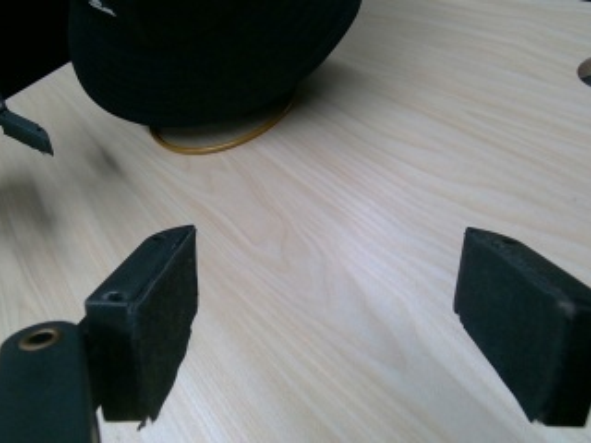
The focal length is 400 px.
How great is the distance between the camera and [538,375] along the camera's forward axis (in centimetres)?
7.2

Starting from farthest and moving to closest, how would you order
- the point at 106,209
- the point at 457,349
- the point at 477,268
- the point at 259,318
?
1. the point at 106,209
2. the point at 259,318
3. the point at 457,349
4. the point at 477,268

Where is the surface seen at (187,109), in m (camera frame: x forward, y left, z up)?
(0.324, 0.088, 0.091)

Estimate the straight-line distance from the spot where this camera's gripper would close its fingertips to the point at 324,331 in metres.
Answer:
0.14

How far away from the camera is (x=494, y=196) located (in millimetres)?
265

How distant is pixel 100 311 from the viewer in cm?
6.4

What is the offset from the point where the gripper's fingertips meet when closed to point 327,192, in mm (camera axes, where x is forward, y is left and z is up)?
(188, -17, 28)

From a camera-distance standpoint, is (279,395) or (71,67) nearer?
(279,395)

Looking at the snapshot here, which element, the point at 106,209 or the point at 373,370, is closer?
the point at 373,370

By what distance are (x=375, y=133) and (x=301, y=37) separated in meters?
0.10

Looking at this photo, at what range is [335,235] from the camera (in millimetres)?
276

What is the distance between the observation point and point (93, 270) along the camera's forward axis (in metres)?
0.31

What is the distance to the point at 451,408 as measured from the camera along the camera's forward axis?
0.651ft

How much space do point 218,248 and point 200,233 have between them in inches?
0.94

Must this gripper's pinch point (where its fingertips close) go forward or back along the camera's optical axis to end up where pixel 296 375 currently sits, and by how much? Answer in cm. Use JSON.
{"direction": "forward", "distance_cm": 11.2}

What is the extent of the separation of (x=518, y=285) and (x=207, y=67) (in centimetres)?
27.3

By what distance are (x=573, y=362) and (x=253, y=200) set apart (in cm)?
26.2

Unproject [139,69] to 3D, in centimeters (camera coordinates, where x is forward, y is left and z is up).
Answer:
(30.8, 12.1, 11.8)

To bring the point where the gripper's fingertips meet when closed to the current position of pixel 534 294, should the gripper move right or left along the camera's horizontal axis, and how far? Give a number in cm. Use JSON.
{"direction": "right", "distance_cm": 3.6}

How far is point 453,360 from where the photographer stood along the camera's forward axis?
0.694ft

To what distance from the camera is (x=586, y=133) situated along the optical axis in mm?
278

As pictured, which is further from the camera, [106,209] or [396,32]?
[396,32]

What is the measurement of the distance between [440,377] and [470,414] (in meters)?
0.02

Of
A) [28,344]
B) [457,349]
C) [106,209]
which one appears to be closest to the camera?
[28,344]

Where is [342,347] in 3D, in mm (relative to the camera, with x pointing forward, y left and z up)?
(228, -27, -72)

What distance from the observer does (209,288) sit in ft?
0.90
